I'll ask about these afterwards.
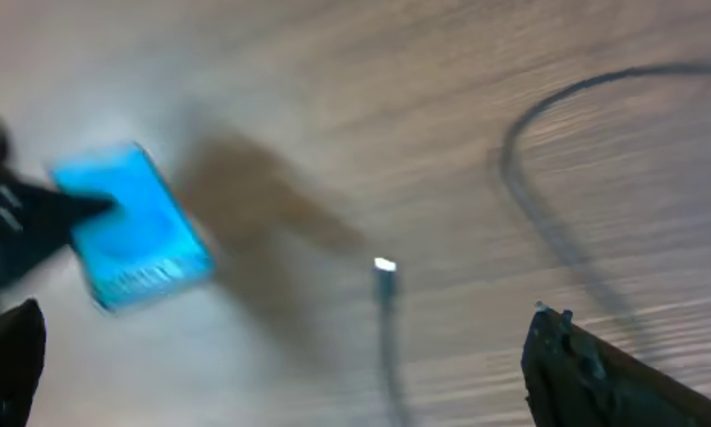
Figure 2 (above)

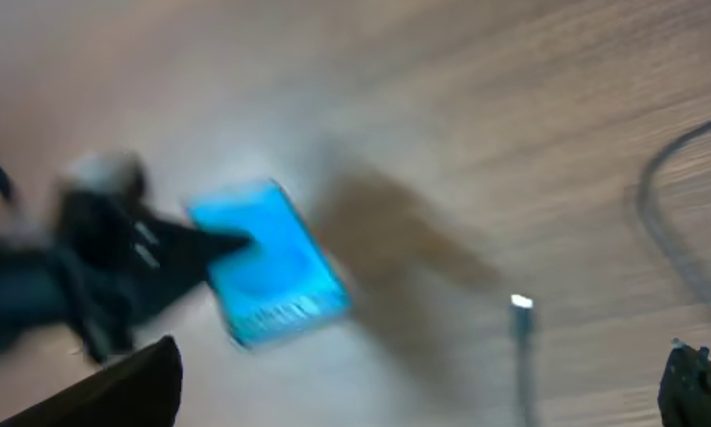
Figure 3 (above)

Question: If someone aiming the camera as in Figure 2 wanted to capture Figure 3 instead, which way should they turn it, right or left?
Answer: left

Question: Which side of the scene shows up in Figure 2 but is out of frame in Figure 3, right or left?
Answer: right

